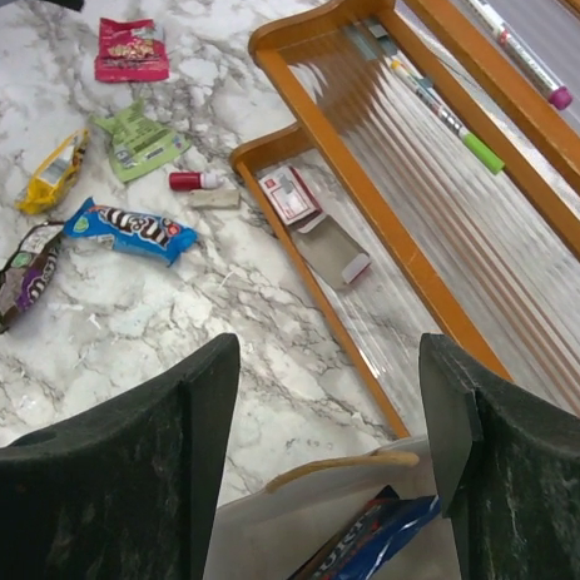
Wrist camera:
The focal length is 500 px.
<question>will need to grip the crinkly red foil packet seen at 130,46, how wide is it</question>
<answer>8 cm</answer>
<question>Tell me how far into the scene the crinkly red foil packet seen at 130,46 sits, measured from the camera.</question>
<answer>63 cm</answer>
